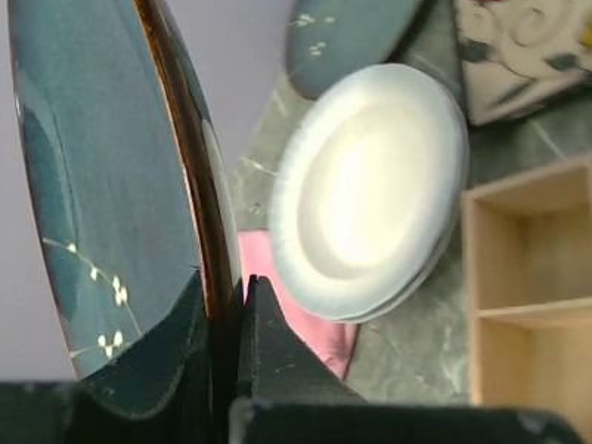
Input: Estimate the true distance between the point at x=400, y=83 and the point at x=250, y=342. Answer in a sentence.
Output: The vector from the point at x=400, y=83 to the point at x=250, y=342 has a length of 389 mm.
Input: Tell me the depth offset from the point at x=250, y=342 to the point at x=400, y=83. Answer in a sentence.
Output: Subtracting the depth of the point at x=250, y=342 from that of the point at x=400, y=83 gives 357 mm.
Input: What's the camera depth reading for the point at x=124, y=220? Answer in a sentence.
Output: The distance between the camera and the point at x=124, y=220 comes out to 215 mm.
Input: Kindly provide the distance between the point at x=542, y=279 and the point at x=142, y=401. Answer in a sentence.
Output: In the real scene, the point at x=542, y=279 and the point at x=142, y=401 are separated by 349 mm, point to point.
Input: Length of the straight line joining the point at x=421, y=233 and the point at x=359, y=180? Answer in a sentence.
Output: Going straight from the point at x=421, y=233 to the point at x=359, y=180 covers 117 mm.
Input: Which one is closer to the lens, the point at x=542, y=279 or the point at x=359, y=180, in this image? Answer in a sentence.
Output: Between the point at x=542, y=279 and the point at x=359, y=180, the one that comes first in depth is the point at x=542, y=279.
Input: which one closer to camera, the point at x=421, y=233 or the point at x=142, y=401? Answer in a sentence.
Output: Measured from the camera, the closer of the point at x=421, y=233 and the point at x=142, y=401 is the point at x=142, y=401.
